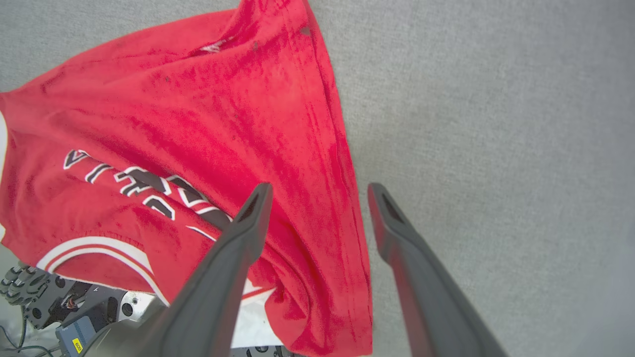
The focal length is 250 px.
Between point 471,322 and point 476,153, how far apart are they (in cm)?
18.0

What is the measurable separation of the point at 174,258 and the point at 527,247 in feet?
1.02

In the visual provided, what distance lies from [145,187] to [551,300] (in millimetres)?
365

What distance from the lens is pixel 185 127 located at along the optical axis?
0.640ft

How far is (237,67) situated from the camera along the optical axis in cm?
19.2

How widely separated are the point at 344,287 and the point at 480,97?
19.3cm

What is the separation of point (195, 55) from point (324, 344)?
0.27 m

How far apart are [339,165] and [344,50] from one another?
0.09m

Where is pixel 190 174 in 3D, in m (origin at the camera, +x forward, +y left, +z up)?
(0.192, 0.099, 0.001)

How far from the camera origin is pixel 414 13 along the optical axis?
191mm

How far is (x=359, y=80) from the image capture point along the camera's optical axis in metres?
0.20

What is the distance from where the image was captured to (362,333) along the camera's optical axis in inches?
8.37

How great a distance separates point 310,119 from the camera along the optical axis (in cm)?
19.4

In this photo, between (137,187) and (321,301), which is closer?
(137,187)

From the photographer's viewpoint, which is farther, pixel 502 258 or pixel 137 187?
pixel 502 258

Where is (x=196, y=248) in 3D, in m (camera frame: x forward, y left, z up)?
(0.209, 0.103, -0.063)

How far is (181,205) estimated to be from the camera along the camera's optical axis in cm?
18.1

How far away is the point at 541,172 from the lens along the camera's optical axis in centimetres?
19.9

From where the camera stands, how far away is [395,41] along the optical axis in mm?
192

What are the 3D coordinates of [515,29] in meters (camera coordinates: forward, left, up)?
(0.190, -0.163, 0.119)
